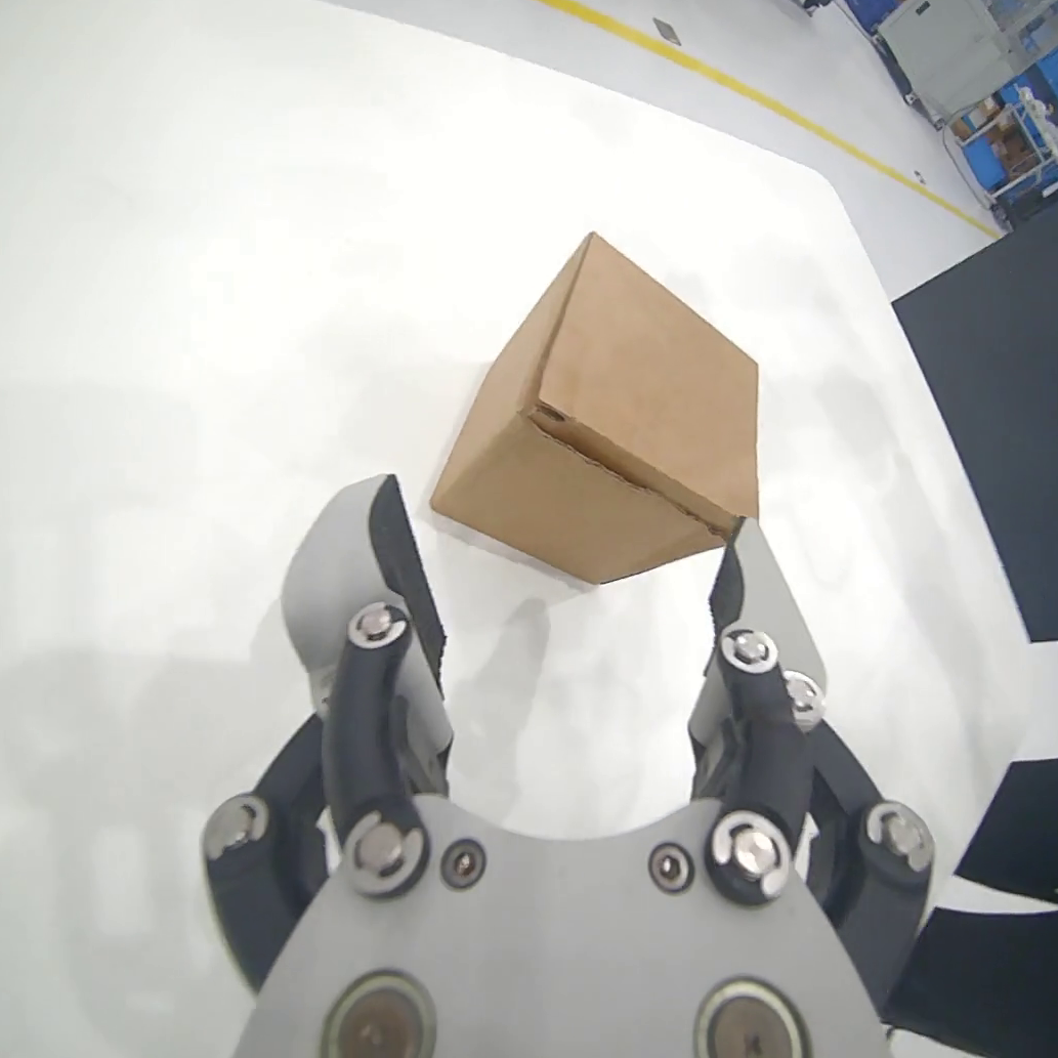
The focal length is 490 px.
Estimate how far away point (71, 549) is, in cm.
13.1
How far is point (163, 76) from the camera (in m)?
0.182
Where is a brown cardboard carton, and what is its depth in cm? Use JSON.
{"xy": [604, 451], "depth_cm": 13.4}
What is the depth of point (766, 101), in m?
2.279
